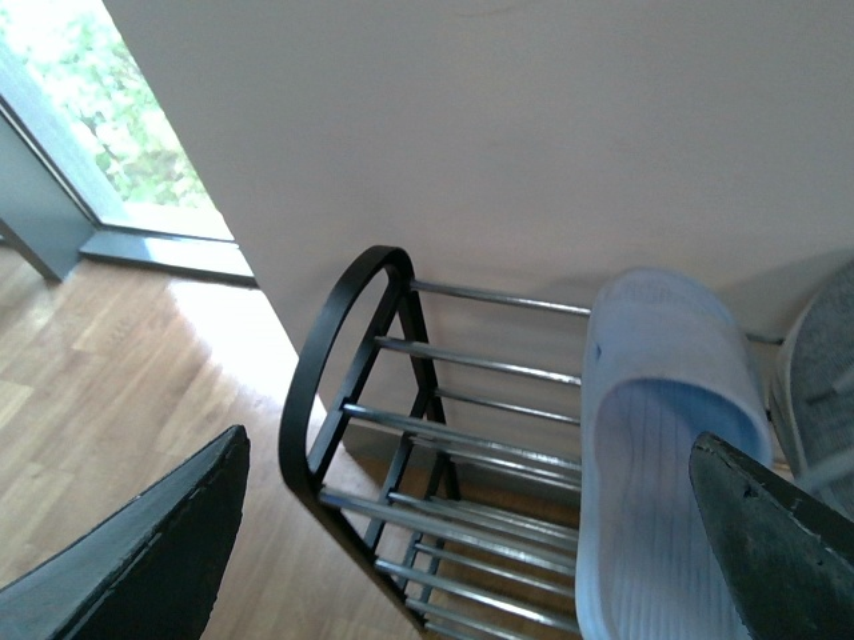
would 4 in of forward travel leave the gripper short of the pale blue slide at (669, 376)
Yes or no? Answer: Yes
To center the gripper on the pale blue slide at (669, 376), go left or right? Answer: Right
